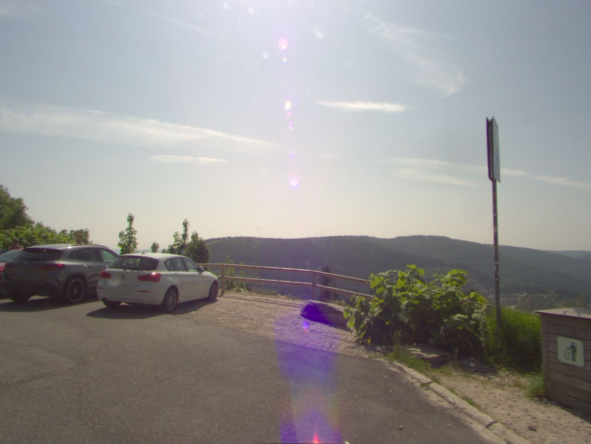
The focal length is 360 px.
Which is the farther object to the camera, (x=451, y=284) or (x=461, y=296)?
(x=451, y=284)

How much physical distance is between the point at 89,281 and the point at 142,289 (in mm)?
3016

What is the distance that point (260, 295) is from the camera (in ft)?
42.6

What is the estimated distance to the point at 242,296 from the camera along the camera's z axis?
1273cm

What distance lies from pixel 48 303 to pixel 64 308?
3.68 ft

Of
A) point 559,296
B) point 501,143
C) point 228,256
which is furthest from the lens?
point 228,256

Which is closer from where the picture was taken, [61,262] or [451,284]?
[451,284]

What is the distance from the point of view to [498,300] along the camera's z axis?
5363 mm

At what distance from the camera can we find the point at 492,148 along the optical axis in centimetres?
552

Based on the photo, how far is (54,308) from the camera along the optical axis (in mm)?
8749

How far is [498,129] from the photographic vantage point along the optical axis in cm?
560

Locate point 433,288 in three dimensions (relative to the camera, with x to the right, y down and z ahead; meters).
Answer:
(2.62, 1.22, 6.87)

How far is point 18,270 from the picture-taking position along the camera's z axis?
9369mm

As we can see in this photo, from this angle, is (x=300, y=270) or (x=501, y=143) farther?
(x=300, y=270)

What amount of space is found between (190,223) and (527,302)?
695 inches

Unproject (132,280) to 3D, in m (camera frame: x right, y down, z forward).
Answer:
(-3.86, 1.33, 8.54)

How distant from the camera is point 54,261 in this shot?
9.37 m

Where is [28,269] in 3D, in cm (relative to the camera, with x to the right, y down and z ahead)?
(-688, 118, 931)

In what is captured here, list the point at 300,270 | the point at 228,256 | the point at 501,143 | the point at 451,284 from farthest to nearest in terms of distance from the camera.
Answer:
the point at 228,256, the point at 300,270, the point at 451,284, the point at 501,143

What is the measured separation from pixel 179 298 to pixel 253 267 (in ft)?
12.6

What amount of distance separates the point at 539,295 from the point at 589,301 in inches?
24.1

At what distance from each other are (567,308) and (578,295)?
1.59 ft

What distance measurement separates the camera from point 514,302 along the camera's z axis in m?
5.66
